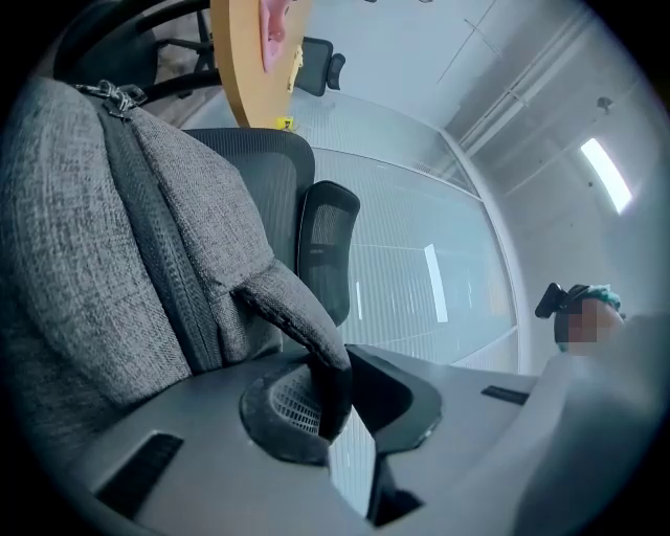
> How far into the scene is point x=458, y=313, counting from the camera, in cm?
It's about 63.2cm away.
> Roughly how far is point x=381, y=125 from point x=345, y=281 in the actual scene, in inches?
Somewhere around 50.4in.
